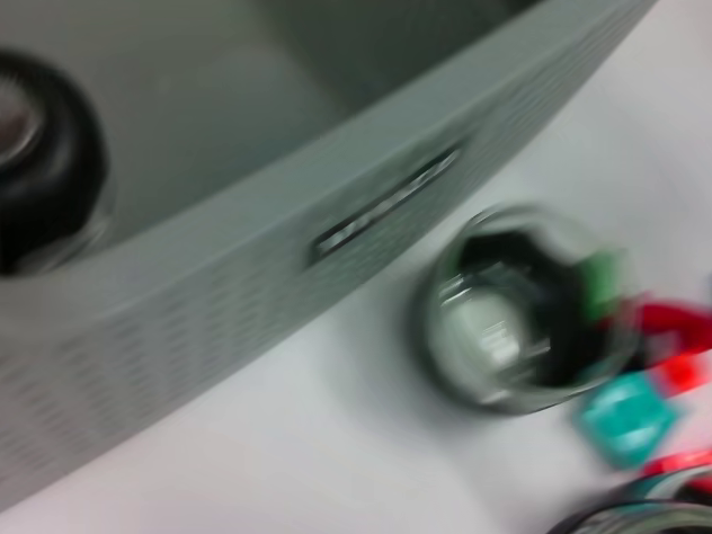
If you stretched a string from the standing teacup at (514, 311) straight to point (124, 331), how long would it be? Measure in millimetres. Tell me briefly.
The distance of the standing teacup at (514, 311) from point (124, 331) is about 195 mm.

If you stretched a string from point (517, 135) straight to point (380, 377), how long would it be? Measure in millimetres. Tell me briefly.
The distance of point (517, 135) from point (380, 377) is about 109 mm.

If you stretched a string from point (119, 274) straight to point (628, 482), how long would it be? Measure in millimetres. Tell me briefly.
The distance of point (119, 274) from point (628, 482) is about 245 mm.

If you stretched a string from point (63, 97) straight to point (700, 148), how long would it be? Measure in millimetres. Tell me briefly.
The distance of point (63, 97) from point (700, 148) is about 298 mm.

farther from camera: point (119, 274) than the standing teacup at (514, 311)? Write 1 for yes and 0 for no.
0

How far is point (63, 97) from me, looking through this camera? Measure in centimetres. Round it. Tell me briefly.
The z-distance from the camera to point (63, 97) is 23 cm.

